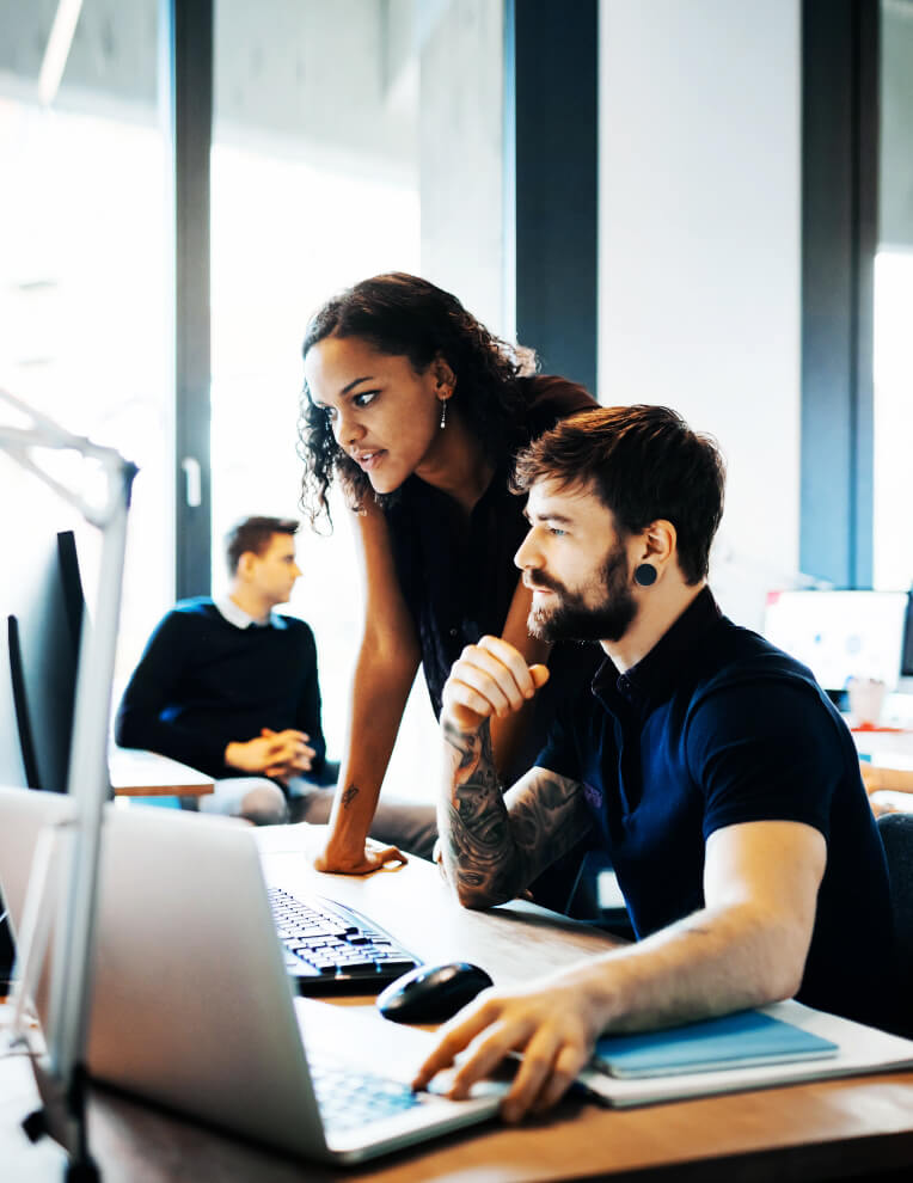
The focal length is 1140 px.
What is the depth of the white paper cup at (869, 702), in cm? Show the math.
Endpoints: (867, 677), (867, 728)
Physical span ≈ 12.4 cm
Span in pixels = 728 - 677 = 51 px
Depth = focal length × physical span / span in pixels = 1140 × 12.4 / 51 = 277.2 cm
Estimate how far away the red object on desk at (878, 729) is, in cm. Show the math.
Endpoints: (851, 729), (912, 729)
Physical span ≈ 14.8 cm
Span in pixels = 912 - 851 = 61 px
Depth = focal length × physical span / span in pixels = 1140 × 14.8 / 61 = 276.6 cm
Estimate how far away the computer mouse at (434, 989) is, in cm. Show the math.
Endpoints: (377, 1001), (491, 986)
Physical span ≈ 8.7 cm
Span in pixels = √((491 - 377)² + (1001 - 986)²) = 115 px
Depth = focal length × physical span / span in pixels = 1140 × 8.7 / 115 = 86.2 cm
